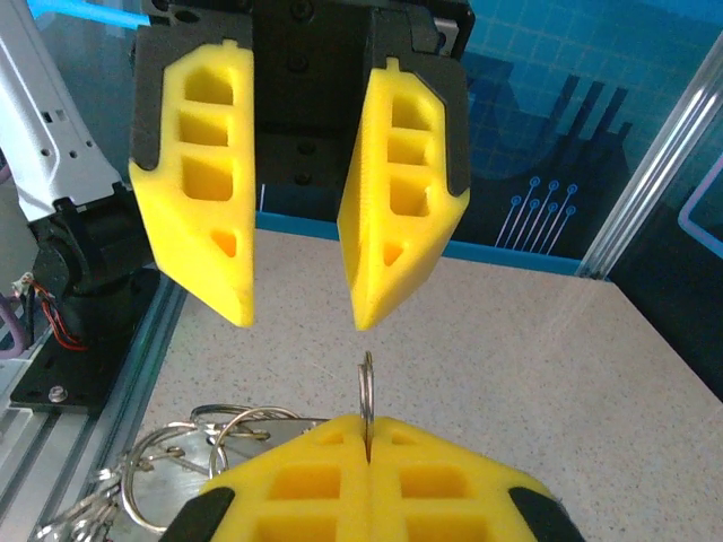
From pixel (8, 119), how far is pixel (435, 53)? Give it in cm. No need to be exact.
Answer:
34cm.
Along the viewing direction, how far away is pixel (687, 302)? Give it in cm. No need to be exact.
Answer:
68cm.
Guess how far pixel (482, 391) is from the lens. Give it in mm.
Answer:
503mm.
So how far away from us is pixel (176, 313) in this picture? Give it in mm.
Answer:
492mm.
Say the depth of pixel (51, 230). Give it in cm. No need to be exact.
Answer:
34cm.
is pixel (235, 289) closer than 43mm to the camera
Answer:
No.
